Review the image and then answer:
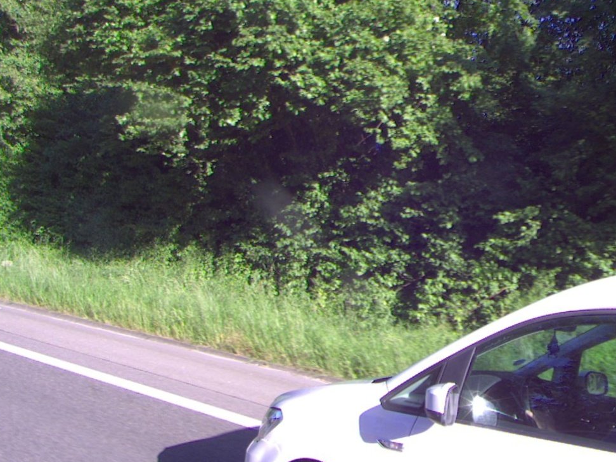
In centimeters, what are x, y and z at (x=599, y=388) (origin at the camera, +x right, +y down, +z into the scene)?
(109, 56, 216)

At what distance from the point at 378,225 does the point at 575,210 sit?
14.1 feet

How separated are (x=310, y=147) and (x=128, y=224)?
7.33 meters

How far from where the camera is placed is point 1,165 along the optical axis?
2630 centimetres

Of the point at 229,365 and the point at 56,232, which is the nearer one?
the point at 229,365

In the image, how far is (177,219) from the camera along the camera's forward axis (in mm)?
19763

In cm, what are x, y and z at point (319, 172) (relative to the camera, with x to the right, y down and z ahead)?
(34, -145, 1658)

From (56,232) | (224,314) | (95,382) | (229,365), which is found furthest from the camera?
(56,232)

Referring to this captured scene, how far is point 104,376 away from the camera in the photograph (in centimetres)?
836

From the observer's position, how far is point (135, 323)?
13.3 meters

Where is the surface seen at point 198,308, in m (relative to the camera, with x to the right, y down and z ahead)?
(-2.05, 1.46, 12.65)

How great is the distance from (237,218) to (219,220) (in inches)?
22.0

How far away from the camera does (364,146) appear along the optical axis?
1464cm

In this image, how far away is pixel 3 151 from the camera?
26351 mm

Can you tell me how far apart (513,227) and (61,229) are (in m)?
16.9

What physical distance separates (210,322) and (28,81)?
691 inches

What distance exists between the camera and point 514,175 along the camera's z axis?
1295 centimetres

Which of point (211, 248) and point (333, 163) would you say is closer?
point (333, 163)

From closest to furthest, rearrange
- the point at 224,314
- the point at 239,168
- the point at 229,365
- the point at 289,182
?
the point at 229,365 → the point at 224,314 → the point at 289,182 → the point at 239,168

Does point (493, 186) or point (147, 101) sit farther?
point (147, 101)

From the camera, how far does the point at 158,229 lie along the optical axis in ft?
64.7

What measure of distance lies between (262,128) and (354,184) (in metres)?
2.51

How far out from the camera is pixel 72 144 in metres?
22.8
